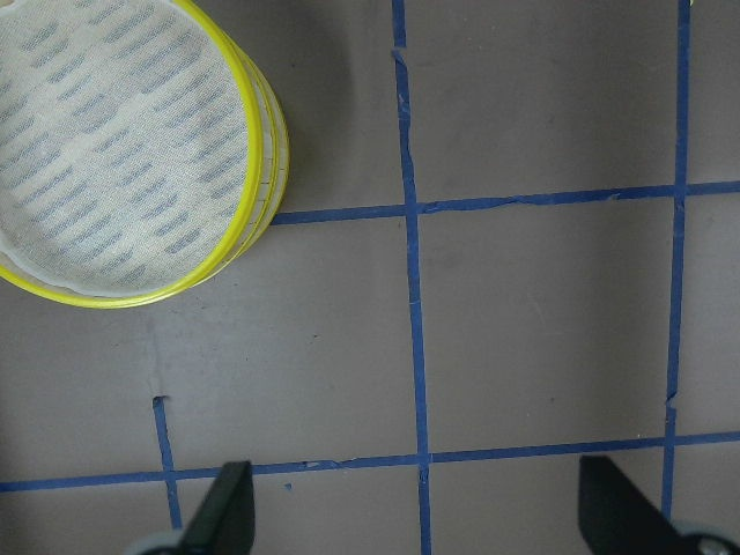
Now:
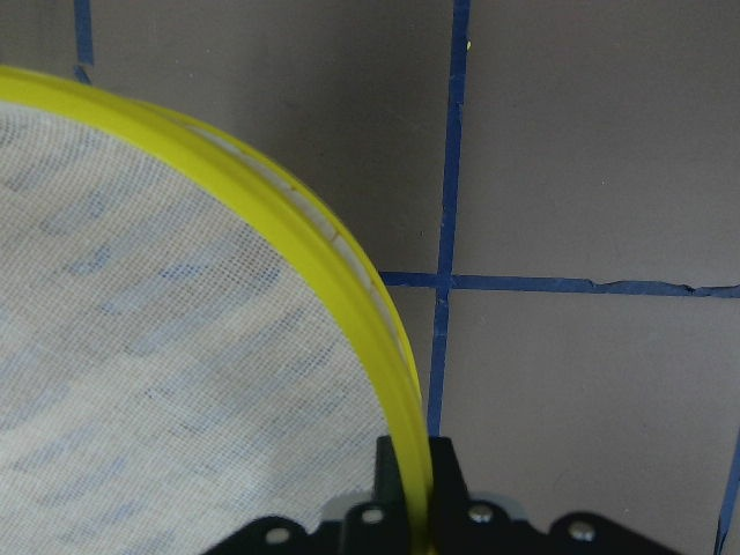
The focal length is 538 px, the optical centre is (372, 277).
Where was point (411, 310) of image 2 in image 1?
[655, 216]
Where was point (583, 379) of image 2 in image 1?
out of view
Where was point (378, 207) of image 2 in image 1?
[626, 135]
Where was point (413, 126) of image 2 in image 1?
[651, 68]
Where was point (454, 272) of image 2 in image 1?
[689, 182]
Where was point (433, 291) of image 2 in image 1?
[672, 199]
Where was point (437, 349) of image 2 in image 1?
[677, 247]
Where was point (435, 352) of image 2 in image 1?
[675, 249]
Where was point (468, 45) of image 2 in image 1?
[691, 2]
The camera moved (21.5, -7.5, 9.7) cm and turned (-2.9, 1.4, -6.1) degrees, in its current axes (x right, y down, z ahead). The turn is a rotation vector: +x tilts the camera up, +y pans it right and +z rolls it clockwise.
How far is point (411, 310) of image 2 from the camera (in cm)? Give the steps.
Match in image 1: (655, 216)
Lens distortion: small
Corrected for the turn = (655, 216) rotated by (2.9, -1.4, 6.1) degrees = (646, 219)
Parallax in x = 646 − 411 = 235 px
Pixels from centre = 646 − 372 = 274 px
Depth = (focal length × move right − pixels from centre × move ahead) ÷ parallax = (538 × 21.5 − 274 × 9.7) ÷ 235 = (11567 − 2657.8) ÷ 235 = 8909.2 ÷ 235 = 37.9 cm
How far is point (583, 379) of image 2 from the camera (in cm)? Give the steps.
Match in image 1: out of view, so can't triangulate
Estimated depth ≈ 38.9 cm
